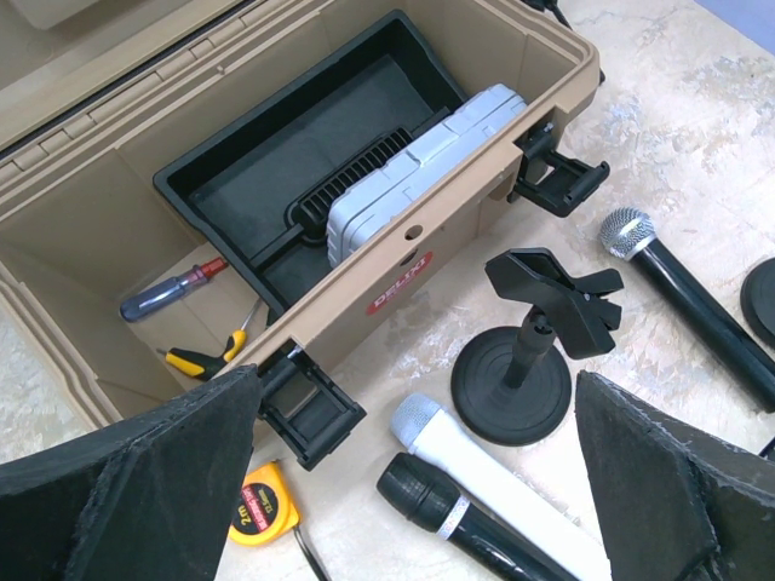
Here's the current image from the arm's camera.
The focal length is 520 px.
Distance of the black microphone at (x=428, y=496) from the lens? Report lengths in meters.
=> around 0.408m
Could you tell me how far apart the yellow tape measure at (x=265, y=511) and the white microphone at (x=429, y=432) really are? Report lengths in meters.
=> around 0.148m
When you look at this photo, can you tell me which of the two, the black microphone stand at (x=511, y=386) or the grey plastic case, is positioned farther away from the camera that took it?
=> the black microphone stand
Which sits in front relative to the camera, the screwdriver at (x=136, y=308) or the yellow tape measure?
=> the yellow tape measure
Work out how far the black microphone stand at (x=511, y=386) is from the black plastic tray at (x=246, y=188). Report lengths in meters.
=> around 0.303m
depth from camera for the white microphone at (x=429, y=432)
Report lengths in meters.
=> around 0.423m
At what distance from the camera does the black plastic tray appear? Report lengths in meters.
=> around 0.479m
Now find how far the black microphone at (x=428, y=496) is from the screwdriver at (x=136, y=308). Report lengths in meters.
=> around 0.323m
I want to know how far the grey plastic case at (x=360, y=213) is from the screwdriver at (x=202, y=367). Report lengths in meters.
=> around 0.219m
